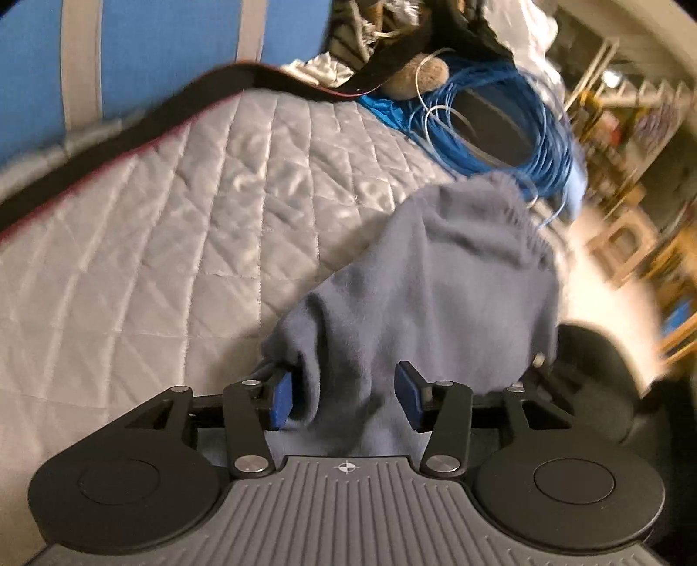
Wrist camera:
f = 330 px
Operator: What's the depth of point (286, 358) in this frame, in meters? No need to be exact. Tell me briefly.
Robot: Point (286, 358) sits 0.14 m from the camera.
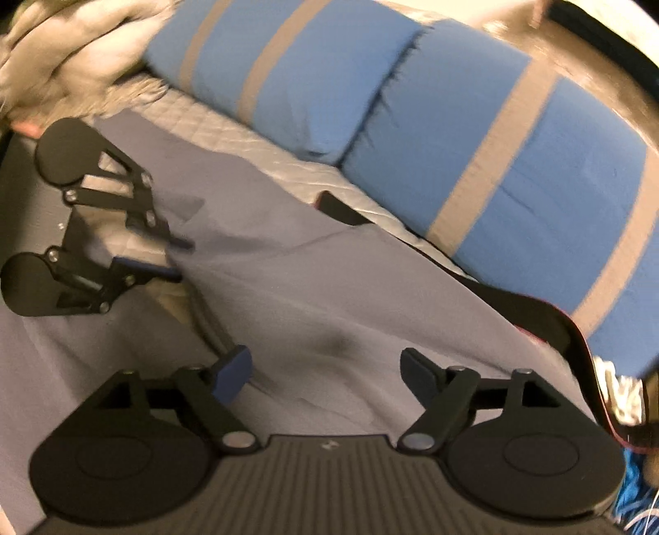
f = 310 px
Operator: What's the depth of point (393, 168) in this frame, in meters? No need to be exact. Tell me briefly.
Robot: Point (393, 168) sits 0.39 m from the camera.
